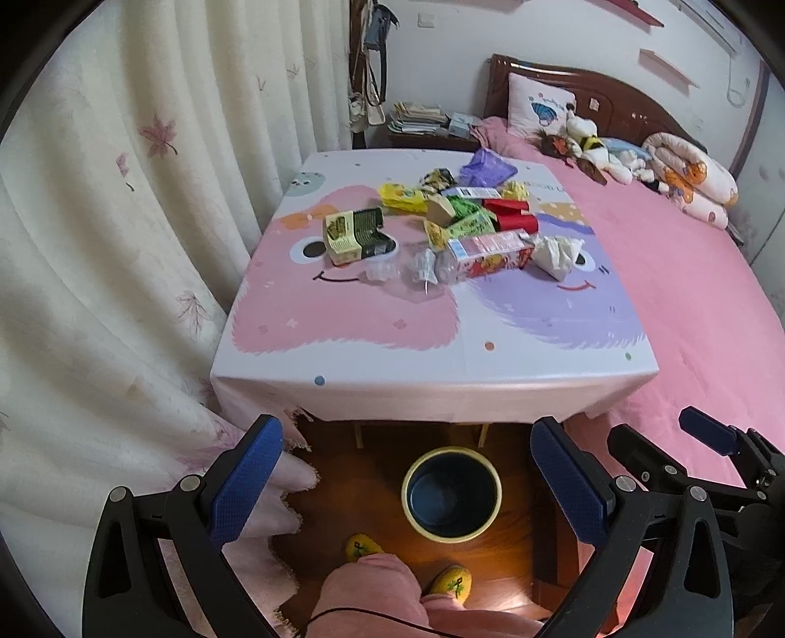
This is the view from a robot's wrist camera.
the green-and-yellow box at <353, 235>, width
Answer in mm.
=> I'd say 98mm.
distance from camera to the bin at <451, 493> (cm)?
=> Close to 72.7cm.
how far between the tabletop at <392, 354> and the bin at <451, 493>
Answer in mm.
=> Around 581mm.
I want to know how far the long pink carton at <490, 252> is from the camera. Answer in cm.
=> Somewhere near 40.4cm.
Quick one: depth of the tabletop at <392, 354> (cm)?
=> It's roughly 35.2cm from the lens.
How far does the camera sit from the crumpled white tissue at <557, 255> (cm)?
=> Around 41.2cm.
